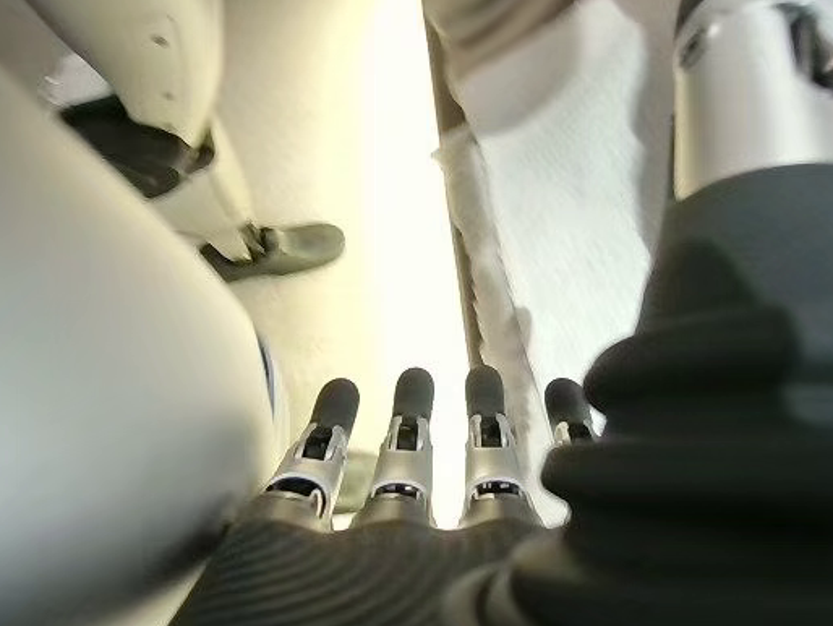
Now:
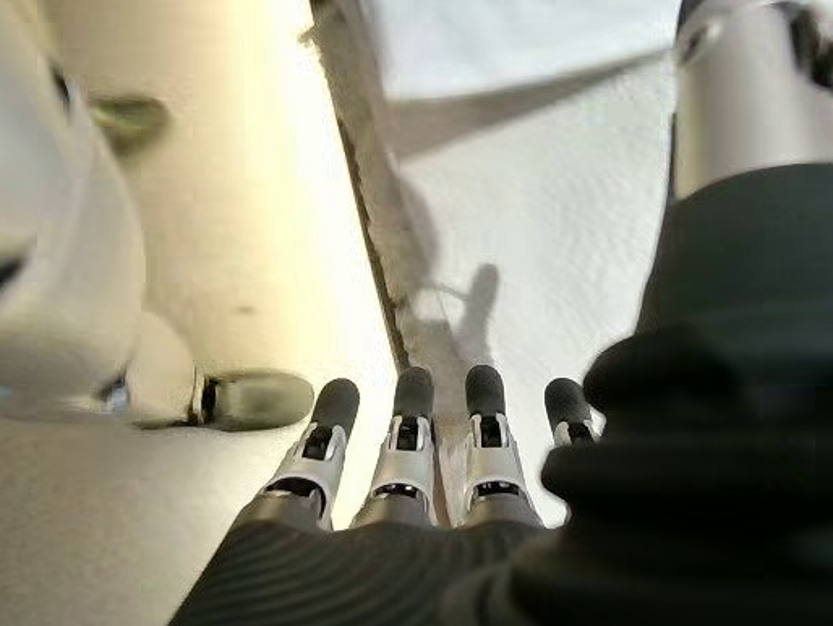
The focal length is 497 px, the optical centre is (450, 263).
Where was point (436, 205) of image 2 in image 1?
[540, 359]
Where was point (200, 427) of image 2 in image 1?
hidden
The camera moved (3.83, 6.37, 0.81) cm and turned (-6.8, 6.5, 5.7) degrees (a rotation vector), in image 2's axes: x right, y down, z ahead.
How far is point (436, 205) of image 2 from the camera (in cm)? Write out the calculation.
Same point in image 1: (540, 359)
Lens distortion: small
With the camera's turn undone = (540, 359) rotated by (6.8, -6.5, -5.7) degrees = (488, 292)
Shift in y = 292 - 205 = 87 px
Pixels from centre = 292 - 263 = 29 px
Depth = (focal length * move down - pixels from centre * move ahead) / shift = (497 * 6.37 - 29 * 0.81) / 87 = (3165.89 - 23.49) / 87 = 3142.4 / 87 = 36.1 cm
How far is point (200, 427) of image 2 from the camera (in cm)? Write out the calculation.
Same point in image 1: hidden, so can't triangulate
Depth ~ 51.9 cm
